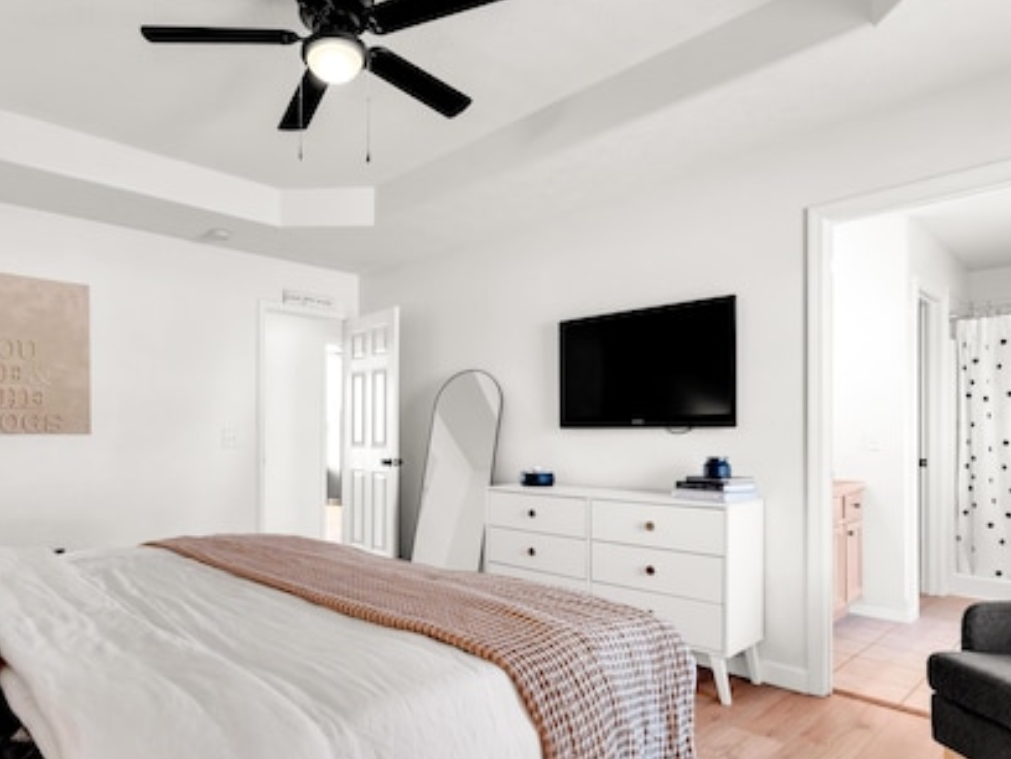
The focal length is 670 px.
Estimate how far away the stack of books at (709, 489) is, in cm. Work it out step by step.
Endpoints: (672, 489), (759, 492)
True size: about 38.5 cm
Size in the image = sqrt((759 - 672)^2 + (492 - 489)^2) = 87 px
Distance = focal length * true size / size in the image = 670 * 38.5 / 87 = 296.5 cm
